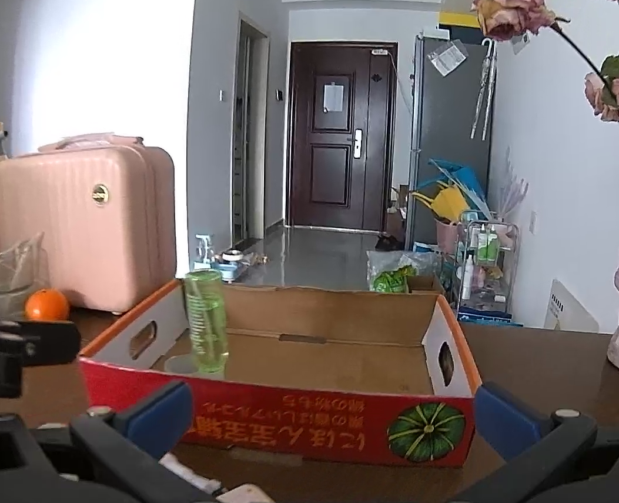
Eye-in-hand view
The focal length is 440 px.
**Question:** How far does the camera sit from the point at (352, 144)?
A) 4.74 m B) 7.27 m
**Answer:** A

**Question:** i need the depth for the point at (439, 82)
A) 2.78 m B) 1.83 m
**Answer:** A

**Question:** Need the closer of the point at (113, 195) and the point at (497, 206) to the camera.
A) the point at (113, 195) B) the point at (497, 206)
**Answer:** A

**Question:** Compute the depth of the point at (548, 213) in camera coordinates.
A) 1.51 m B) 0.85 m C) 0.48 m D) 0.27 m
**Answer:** A

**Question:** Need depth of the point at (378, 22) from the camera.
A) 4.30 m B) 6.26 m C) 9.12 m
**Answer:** A

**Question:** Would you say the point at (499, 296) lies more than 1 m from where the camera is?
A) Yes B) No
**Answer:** A

